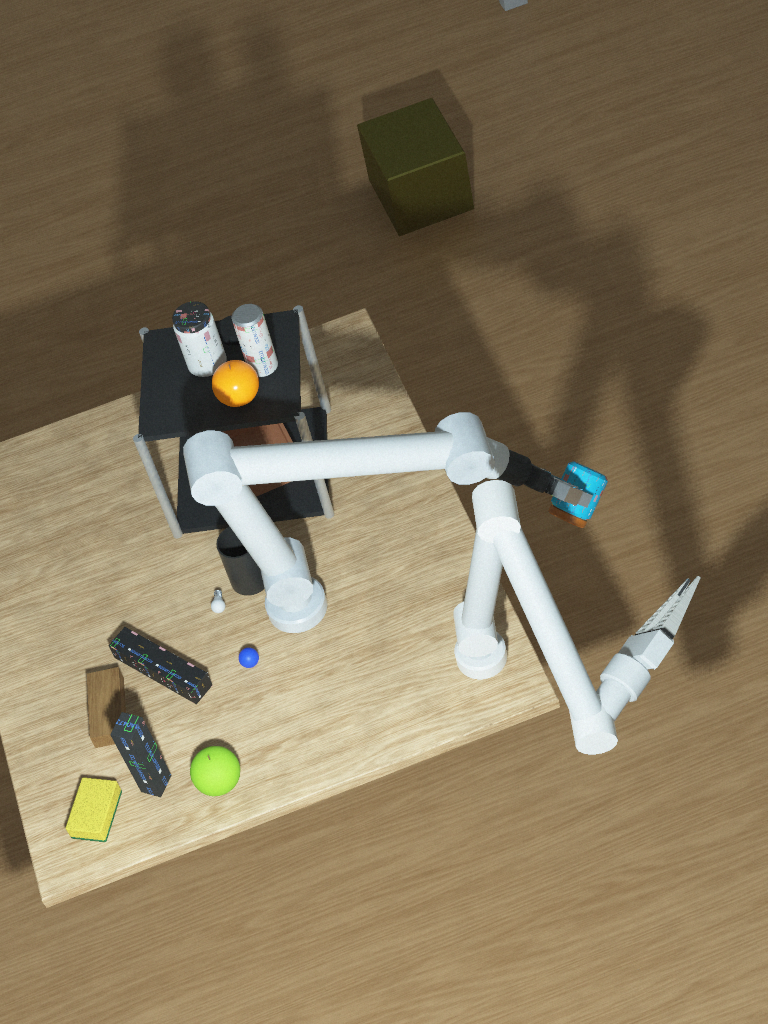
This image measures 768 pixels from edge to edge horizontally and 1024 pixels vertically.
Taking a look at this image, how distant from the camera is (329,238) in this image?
16.067 feet

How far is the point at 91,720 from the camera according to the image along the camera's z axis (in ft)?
10.13

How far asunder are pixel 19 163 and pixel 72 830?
9.269ft

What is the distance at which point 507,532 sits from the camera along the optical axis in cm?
275.2

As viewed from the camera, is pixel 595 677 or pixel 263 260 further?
pixel 263 260

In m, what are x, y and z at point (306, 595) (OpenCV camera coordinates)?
(-0.130, 0.140, 3.103)

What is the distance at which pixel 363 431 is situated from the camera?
3.42 metres

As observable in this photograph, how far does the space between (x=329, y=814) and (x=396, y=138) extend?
6.108 ft

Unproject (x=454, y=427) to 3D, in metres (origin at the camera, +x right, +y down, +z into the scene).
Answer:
(0.113, -0.136, 2.967)

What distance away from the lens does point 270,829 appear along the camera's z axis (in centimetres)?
384.5

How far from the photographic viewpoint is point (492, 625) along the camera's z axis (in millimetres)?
2985

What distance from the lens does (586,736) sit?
280.5cm

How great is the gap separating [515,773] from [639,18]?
244.3cm

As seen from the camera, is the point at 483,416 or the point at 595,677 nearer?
the point at 595,677

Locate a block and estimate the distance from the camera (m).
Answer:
(105, 704), 3.102 m

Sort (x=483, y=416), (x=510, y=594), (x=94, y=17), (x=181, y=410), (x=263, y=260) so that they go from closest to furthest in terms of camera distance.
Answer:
(x=181, y=410), (x=510, y=594), (x=483, y=416), (x=263, y=260), (x=94, y=17)

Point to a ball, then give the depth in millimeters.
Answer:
(248, 657), 3115 millimeters

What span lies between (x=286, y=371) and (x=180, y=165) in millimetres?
2172

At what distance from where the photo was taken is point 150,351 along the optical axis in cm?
324.8
